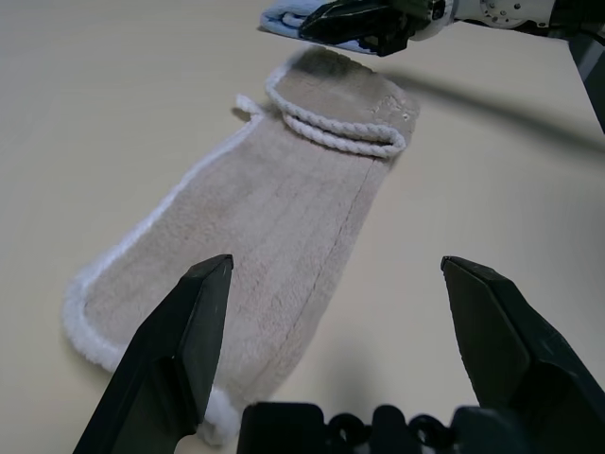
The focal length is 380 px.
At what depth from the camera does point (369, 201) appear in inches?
10.94

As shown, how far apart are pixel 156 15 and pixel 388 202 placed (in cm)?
45.3

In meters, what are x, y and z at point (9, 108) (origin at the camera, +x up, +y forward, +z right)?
(0.104, 0.308, -0.245)

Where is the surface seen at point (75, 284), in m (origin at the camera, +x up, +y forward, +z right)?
(-0.026, 0.187, -0.115)

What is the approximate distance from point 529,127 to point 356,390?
38.0 centimetres

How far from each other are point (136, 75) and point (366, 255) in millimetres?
308

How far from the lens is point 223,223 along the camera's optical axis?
22.9 centimetres

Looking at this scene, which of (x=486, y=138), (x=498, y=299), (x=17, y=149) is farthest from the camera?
(x=486, y=138)

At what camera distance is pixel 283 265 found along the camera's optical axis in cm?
21.7

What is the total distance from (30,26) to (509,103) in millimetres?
576

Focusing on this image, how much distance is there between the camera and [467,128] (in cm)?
39.3

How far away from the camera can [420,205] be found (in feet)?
0.946

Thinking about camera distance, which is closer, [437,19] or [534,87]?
[437,19]

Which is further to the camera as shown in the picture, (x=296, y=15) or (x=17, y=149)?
(x=296, y=15)

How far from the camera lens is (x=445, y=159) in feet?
1.124

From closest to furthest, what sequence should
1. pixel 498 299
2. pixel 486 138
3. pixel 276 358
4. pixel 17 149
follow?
pixel 498 299
pixel 276 358
pixel 17 149
pixel 486 138

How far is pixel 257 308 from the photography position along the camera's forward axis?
0.194m

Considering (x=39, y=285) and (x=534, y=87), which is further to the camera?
(x=534, y=87)

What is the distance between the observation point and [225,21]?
0.541 metres

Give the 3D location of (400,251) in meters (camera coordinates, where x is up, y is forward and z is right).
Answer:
(-0.013, 0.251, 0.065)

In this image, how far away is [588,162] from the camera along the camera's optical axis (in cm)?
37.6

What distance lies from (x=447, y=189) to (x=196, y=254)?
0.211 metres

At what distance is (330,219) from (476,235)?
0.111m
